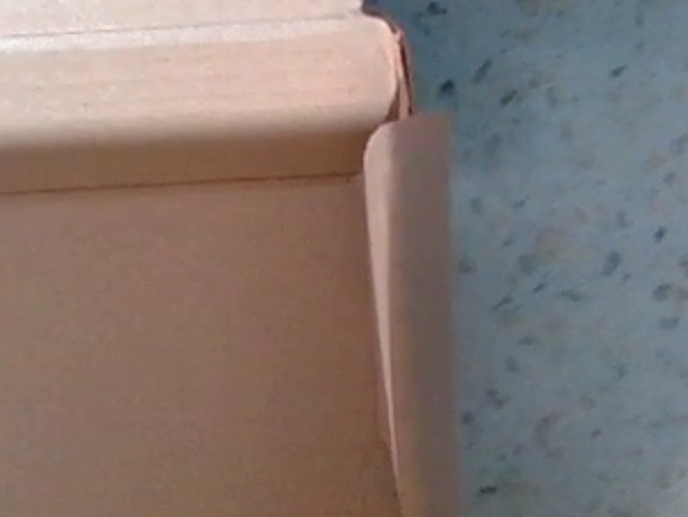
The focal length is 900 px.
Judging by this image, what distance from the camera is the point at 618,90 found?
0.393 ft

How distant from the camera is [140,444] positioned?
0.393 ft

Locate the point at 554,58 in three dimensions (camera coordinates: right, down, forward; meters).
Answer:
(0.029, -0.027, 0.120)

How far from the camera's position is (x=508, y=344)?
11.9 cm

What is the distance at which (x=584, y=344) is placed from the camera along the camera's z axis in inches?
4.67

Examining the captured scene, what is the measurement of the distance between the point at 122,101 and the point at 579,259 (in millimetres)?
64

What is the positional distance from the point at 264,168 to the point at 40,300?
0.03 meters

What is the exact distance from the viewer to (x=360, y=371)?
4.63 inches

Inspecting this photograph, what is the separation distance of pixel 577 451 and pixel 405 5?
65 mm

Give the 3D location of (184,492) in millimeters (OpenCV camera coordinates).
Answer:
(-21, 31, 119)

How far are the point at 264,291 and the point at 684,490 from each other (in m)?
0.06

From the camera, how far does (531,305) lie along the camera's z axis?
0.391 feet

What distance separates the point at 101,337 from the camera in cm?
12.0

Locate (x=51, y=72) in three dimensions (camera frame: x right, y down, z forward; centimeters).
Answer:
(-3.8, -2.4, 12.0)

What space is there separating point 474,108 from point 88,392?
0.208ft

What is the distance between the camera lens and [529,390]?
119mm

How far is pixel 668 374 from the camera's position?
0.386ft

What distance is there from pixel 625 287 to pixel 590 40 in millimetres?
34
